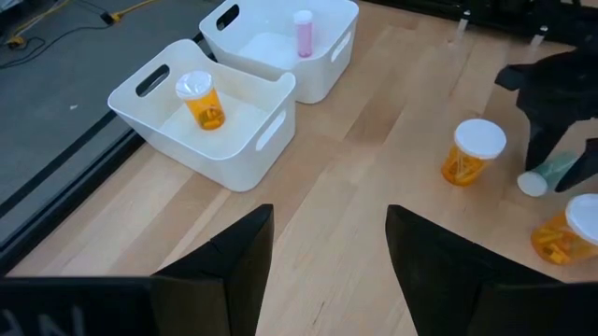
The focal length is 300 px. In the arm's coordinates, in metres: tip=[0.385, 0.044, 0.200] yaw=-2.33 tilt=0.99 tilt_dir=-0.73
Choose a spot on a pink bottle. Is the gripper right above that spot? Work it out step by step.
Pink bottle: at (304, 17)
Where the gripper would land: (324, 326)
Gap right in the picture ≈ -0.011 m
Gap up in the picture ≈ 0.389 m
Picture right, in the arm's axes = (cos(yaw), sin(yaw)) = (cos(-2.33), sin(-2.33)) = (-0.688, -0.725)
Picture up, in the arm's axes = (-sin(yaw), cos(yaw)) = (0.725, -0.688)
Move = gap right × picture right + gap up × picture up = -0.011 × (-0.688, -0.725) + 0.389 × (0.725, -0.688) = (0.290, -0.260) m
New position = tip + move = (0.385, 0.044) + (0.290, -0.260) = (0.675, -0.216) m
Distance to move = √(0.290² + (-0.260)²) = 0.389 m
Lined up (within 0.02 m)? 0.389 ≥ 0.02, so no
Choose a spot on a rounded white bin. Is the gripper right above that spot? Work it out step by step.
Rounded white bin: at (150, 102)
Where the gripper would land: (324, 326)
Gap right in the picture ≈ -0.217 m
Gap up in the picture ≈ 0.260 m
Picture right, in the arm's axes = (cos(yaw), sin(yaw)) = (cos(-2.33), sin(-2.33)) = (-0.688, -0.725)
Picture up, in the arm's axes = (-sin(yaw), cos(yaw)) = (0.725, -0.688)
Move = gap right × picture right + gap up × picture up = -0.217 × (-0.688, -0.725) + 0.260 × (0.725, -0.688) = (0.338, -0.022) m
New position = tip + move = (0.385, 0.044) + (0.338, -0.022) = (0.723, 0.022) m
Distance to move = √(0.338² + (-0.022)²) = 0.339 m
Lined up (within 0.02 m)? 0.339 ≥ 0.02, so no
